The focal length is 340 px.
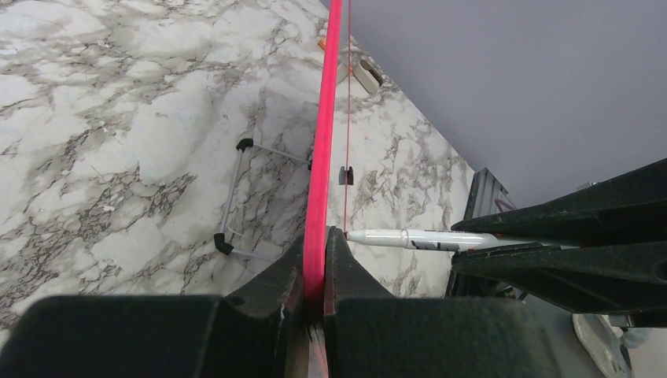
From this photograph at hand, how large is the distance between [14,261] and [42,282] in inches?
0.96

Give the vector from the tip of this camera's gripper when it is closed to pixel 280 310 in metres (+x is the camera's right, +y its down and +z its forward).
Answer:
(-0.003, 0.002, -0.088)

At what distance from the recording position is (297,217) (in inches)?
17.05

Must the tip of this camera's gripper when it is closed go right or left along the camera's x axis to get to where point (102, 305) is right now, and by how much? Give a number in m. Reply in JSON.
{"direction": "left", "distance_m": 0.016}

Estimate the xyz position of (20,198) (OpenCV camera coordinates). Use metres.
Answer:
(-0.255, 0.004, 0.271)

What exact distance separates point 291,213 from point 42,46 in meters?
0.309

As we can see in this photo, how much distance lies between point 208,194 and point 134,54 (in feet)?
0.637

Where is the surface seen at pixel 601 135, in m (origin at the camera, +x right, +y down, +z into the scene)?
(0.555, -0.119, 0.704)

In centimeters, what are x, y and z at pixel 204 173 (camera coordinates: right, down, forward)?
(-14.9, -2.1, 38.1)

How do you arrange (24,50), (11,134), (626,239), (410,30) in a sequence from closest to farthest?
(626,239), (11,134), (24,50), (410,30)

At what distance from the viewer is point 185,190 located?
358 mm

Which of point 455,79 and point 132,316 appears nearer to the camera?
point 132,316

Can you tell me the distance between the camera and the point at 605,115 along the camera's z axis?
2.236 ft

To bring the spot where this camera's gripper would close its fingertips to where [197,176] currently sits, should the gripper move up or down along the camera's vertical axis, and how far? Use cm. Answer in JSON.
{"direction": "up", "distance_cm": 3.6}

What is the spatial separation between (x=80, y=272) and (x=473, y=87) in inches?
30.29

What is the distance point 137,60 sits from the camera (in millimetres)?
398

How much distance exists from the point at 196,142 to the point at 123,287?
0.580 ft

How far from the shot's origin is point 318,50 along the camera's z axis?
0.656m

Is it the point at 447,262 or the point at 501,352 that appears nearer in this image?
the point at 501,352

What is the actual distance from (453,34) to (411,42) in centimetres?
9.1

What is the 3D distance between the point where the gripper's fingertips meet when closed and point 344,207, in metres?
0.342

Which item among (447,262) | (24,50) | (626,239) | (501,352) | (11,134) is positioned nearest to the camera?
(501,352)

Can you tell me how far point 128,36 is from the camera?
0.406 m

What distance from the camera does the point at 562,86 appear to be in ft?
2.246

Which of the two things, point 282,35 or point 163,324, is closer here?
point 163,324

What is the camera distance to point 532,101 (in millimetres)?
724

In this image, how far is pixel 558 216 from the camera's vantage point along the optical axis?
15.4 centimetres
